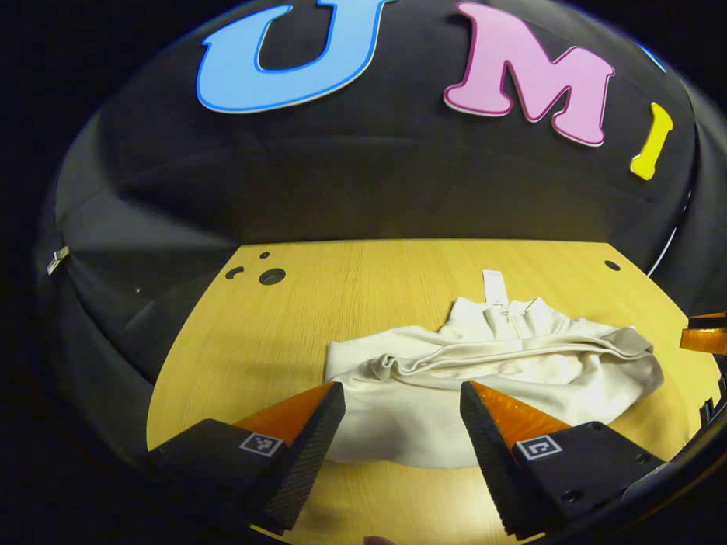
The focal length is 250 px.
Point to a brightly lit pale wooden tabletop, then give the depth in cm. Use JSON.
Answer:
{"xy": [391, 288], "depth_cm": 41.5}

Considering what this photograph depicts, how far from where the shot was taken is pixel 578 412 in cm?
16.1

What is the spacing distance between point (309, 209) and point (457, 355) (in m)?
0.39

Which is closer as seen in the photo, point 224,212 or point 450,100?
point 450,100

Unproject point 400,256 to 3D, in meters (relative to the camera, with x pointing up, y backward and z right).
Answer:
(0.036, -0.492, 0.073)

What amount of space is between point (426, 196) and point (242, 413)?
48.9 centimetres

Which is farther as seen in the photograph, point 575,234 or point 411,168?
point 575,234

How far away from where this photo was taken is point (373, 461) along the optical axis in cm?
18.0

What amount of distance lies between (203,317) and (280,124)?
39.3 cm

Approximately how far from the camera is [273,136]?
330mm

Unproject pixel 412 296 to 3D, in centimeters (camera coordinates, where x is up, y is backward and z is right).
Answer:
(-4.4, -39.6, 7.8)

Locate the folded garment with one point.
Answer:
[483, 380]

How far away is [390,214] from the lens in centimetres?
47.1

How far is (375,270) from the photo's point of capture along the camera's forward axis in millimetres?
460

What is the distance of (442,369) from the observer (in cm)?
26.9

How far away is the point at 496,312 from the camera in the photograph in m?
0.33

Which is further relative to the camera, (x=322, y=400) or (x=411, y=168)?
(x=411, y=168)

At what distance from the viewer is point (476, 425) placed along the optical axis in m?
0.09

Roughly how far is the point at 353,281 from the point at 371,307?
0.253ft
